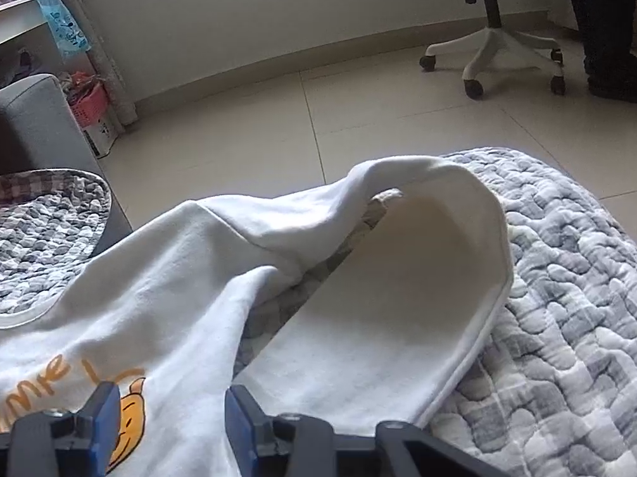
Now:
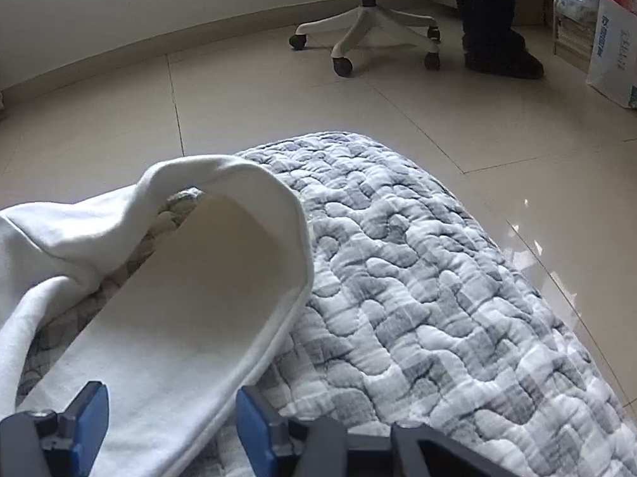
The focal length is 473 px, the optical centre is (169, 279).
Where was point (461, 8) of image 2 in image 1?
[581, 30]
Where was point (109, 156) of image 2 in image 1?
[248, 170]
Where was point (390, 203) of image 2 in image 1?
[562, 214]
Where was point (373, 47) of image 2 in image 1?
[500, 70]
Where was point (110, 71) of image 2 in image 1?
[244, 87]
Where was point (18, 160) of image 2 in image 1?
[154, 170]
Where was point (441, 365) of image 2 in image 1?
[617, 363]
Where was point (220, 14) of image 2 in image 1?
[350, 33]
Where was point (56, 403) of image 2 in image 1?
[265, 389]
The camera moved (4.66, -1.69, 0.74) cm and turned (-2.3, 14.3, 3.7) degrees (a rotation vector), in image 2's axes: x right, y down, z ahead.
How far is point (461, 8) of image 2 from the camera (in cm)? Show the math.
Same point in image 1: (581, 30)
Lens distortion: too large to triangulate
Estimated depth: about 111.4 cm
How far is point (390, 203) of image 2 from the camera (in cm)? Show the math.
Same point in image 1: (562, 214)
Lens distortion: too large to triangulate
Estimated depth: about 24.7 cm
